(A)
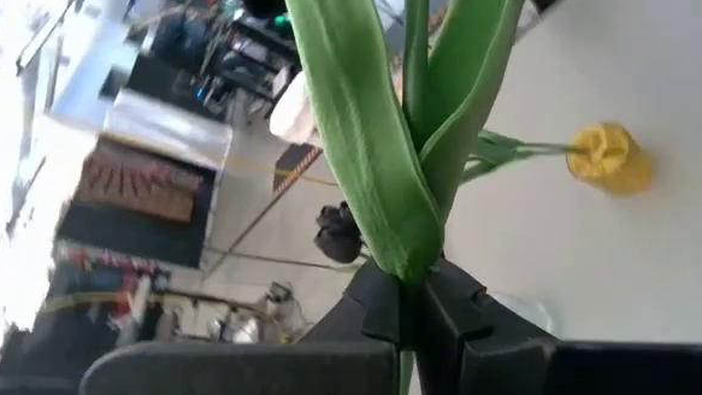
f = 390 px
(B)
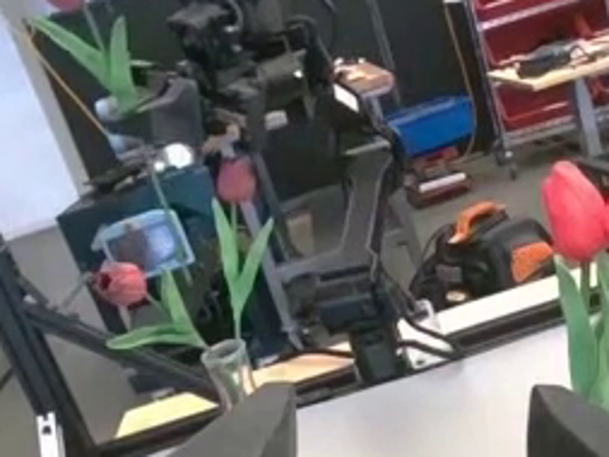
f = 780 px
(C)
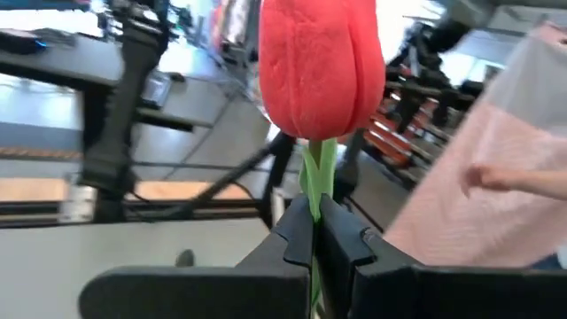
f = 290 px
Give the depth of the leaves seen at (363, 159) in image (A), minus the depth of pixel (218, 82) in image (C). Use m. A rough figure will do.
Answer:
-4.79 meters
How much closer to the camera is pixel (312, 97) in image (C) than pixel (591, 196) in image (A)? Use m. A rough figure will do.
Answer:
0.41 meters
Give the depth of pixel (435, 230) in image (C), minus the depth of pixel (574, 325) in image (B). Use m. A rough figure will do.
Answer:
1.63 meters
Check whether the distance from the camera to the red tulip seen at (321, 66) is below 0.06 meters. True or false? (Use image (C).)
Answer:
false
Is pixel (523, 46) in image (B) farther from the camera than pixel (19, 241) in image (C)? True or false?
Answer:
true
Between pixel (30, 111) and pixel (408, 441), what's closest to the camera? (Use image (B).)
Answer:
pixel (408, 441)
